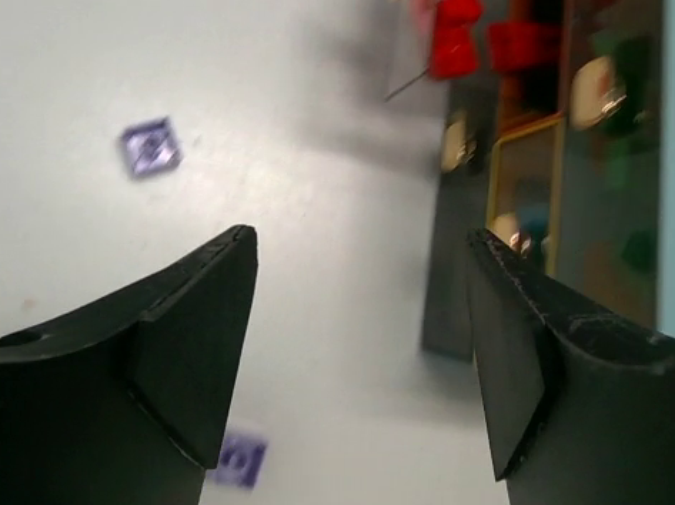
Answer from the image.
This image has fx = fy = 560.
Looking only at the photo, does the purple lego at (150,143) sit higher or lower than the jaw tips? higher
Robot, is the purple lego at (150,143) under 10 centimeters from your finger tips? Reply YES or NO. NO
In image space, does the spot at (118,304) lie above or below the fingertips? below
